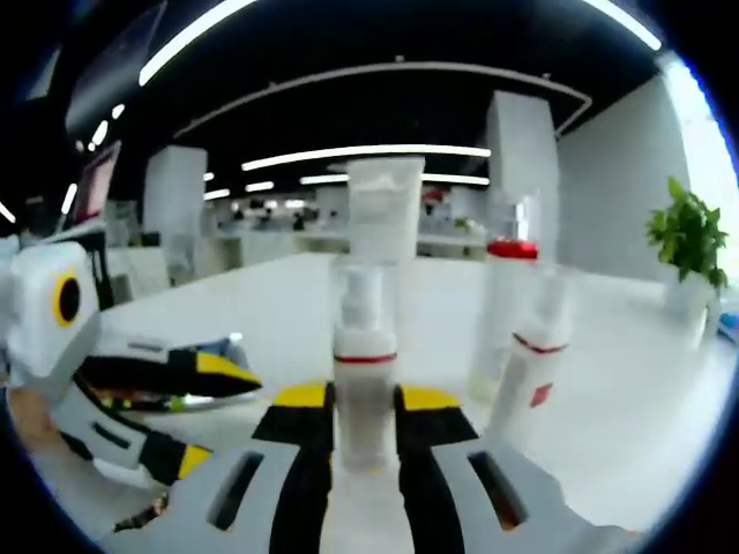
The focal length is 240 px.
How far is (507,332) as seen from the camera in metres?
0.16

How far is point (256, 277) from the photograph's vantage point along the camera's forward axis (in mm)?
607

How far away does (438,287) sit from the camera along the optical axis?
21.45 inches

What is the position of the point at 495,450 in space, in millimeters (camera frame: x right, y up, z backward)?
(40, -53, -53)

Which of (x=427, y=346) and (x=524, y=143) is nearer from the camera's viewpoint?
(x=427, y=346)

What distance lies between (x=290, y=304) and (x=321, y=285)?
13.2 centimetres

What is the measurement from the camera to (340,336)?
4.16 inches

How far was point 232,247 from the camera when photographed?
297.9 centimetres

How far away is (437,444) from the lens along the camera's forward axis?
0.06 meters

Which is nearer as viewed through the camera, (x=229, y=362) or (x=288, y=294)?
(x=229, y=362)

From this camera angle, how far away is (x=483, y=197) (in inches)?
169.35

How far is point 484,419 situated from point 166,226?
4378 millimetres

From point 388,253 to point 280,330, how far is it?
0.685 ft

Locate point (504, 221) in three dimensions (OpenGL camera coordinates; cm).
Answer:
(10.1, 4.1, -15.7)

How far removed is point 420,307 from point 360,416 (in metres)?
0.33

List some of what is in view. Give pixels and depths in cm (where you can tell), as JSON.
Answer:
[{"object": "upright pump bottle", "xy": [365, 381], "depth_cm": 10.5}, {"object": "worktop", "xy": [624, 381]}]

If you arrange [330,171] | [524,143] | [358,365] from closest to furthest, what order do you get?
[358,365], [524,143], [330,171]

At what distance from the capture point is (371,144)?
13.552 feet
